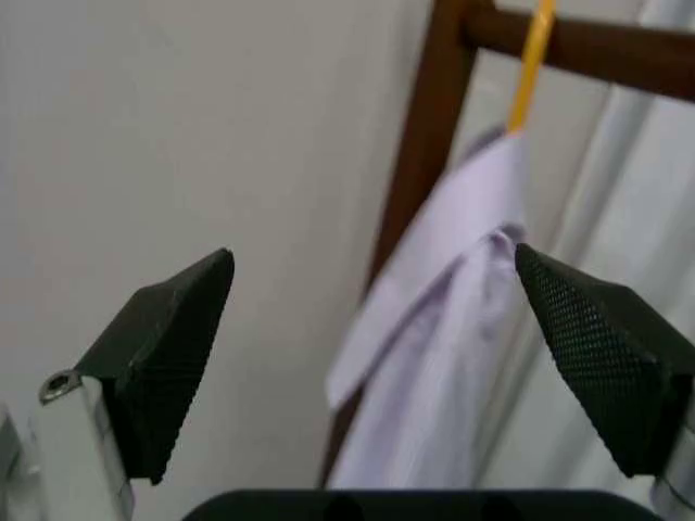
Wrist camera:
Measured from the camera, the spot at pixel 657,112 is 45.3 cm away.
